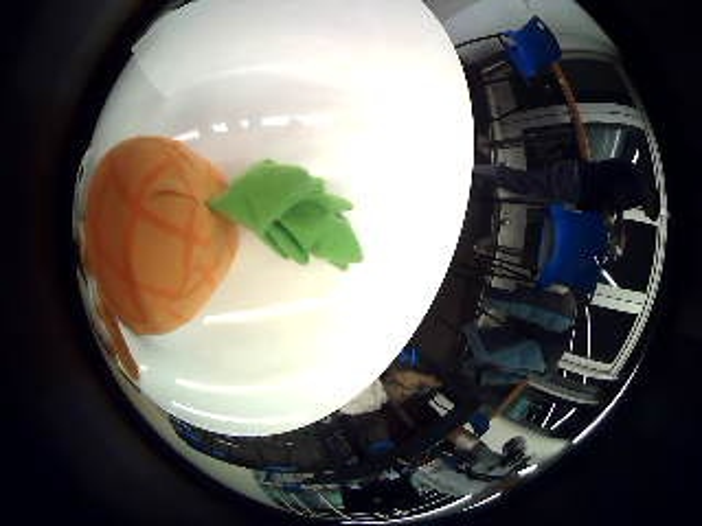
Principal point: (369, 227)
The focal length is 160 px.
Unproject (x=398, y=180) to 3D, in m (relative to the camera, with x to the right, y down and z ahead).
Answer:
(0.023, -0.035, 0.131)

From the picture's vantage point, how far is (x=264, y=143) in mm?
86

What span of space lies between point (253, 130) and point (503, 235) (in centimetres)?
242.7

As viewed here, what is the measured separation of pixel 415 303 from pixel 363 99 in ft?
0.63

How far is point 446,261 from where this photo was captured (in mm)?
169

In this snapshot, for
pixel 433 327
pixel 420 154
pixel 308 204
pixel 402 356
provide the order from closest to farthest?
pixel 308 204 → pixel 420 154 → pixel 402 356 → pixel 433 327

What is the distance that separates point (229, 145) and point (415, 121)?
15.1cm

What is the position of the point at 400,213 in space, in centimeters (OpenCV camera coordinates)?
(2.5, -0.9, 13.5)

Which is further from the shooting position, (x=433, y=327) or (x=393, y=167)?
(x=433, y=327)

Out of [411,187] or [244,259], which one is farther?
[411,187]

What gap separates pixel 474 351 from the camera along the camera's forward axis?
66.8 cm

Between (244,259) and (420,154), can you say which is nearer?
(244,259)

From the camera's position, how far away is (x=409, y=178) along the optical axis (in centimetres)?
13.5

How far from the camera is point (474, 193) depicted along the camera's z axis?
1353 millimetres

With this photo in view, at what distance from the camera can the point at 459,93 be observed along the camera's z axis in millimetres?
162

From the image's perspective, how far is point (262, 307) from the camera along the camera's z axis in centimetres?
9.2

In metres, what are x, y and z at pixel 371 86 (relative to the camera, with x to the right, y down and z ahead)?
(0.001, -0.116, 0.112)

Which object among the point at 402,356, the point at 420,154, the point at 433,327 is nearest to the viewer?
the point at 420,154

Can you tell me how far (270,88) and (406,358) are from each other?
1.17 m

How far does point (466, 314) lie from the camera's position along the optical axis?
1620mm

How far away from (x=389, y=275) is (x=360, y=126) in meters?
0.12

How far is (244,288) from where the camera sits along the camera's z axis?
0.285 feet

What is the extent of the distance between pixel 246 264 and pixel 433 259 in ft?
0.53
